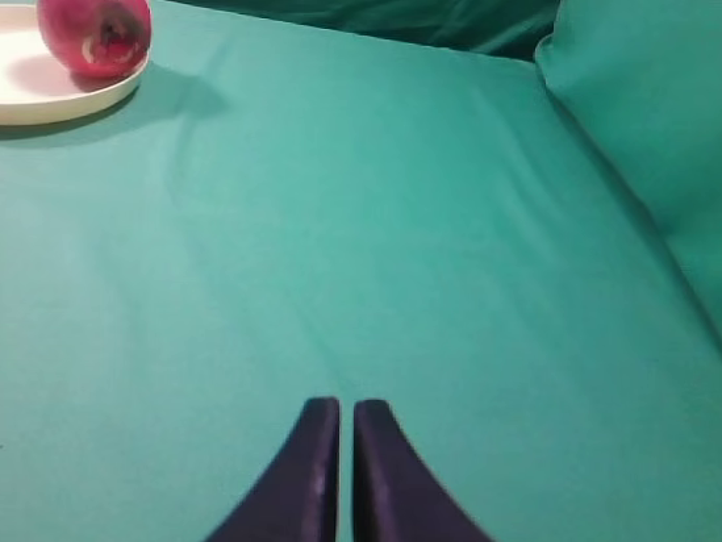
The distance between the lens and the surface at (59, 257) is 33.3 centimeters.
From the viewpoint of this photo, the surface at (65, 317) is 30.2 centimeters away.
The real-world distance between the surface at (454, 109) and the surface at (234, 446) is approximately 38.3 centimeters.
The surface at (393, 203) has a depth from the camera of 42.7 centimeters.
